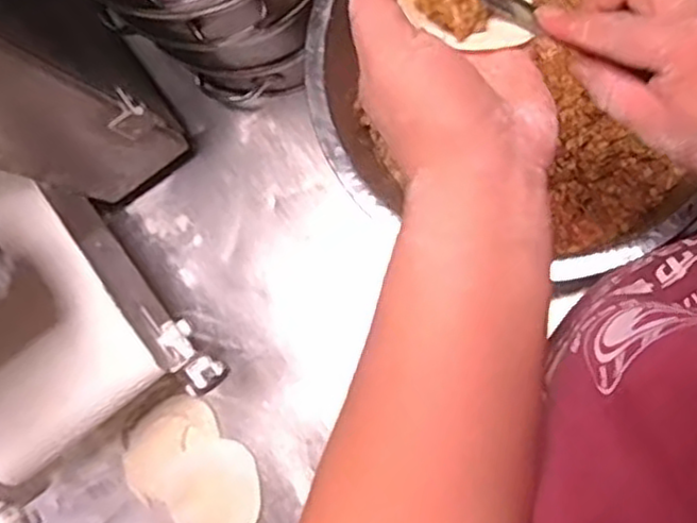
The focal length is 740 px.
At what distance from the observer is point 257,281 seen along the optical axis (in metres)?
0.702

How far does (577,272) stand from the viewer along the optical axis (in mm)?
523

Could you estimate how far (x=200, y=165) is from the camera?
0.724 m

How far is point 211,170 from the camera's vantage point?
0.722m

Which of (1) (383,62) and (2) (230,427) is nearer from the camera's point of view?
(1) (383,62)

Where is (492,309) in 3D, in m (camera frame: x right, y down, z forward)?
(0.058, 0.019, 0.295)

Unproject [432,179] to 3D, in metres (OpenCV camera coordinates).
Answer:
(0.034, -0.033, 0.295)

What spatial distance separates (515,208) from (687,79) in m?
0.103

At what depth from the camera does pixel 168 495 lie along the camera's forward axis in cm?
70.0

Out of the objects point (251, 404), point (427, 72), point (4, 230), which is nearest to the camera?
point (427, 72)

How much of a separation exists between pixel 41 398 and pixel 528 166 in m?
0.446

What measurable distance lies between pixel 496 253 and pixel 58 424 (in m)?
0.427

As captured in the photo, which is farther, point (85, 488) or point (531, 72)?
point (85, 488)

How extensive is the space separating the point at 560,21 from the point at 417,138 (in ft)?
0.367

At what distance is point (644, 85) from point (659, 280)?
4.37 inches

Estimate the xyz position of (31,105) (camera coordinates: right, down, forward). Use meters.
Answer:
(-0.231, -0.123, 0.636)

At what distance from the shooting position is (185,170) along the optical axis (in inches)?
28.57

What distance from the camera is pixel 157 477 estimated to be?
70.2 cm

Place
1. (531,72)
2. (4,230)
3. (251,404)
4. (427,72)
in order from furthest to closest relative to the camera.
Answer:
1. (251,404)
2. (4,230)
3. (531,72)
4. (427,72)

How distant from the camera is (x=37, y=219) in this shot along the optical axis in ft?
2.005

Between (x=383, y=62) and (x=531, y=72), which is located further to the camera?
(x=531, y=72)

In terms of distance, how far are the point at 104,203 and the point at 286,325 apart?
0.184 m

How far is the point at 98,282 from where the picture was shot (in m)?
0.600
